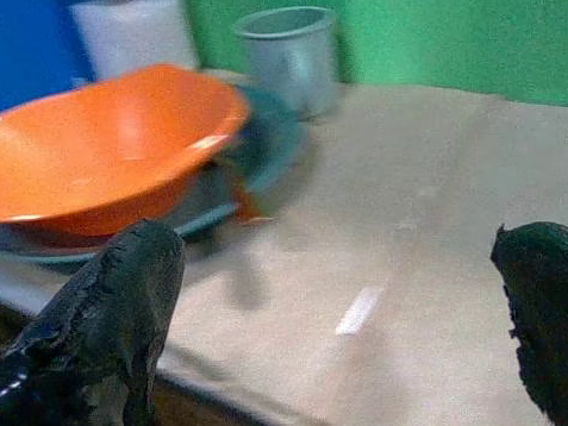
Does the camera see the spot at pixel (207, 261) from a shorter distance than the spot at pixel (126, 419)? (Y/N) -> N.
In this image, is the spot at pixel (410, 288) over 120 millimeters away from the camera? (Y/N) -> Y.
I want the depth gap: how far behind the spot at pixel (182, 365) is the spot at pixel (288, 279)? Answer in mm. A rough figure will do. Use a full sentence. -> The camera's distance to the spot at pixel (288, 279) is greater than its distance to the spot at pixel (182, 365) by 36 millimeters.
Estimate the camera's range to the spot at pixel (286, 215). Answer in mm. A rough figure will do. Use a full sentence. -> In this image, the depth of the spot at pixel (286, 215) is roughly 310 millimeters.
Could you tell me how far apart the spot at pixel (286, 215) and the spot at pixel (299, 60) really are? Answer in mm. A rough figure will do. Use a full sentence. -> The actual distance between the spot at pixel (286, 215) and the spot at pixel (299, 60) is close to 150 millimeters.
does the spot at pixel (299, 60) exceed 300 millimeters in distance from the camera
(Y/N) -> Y.
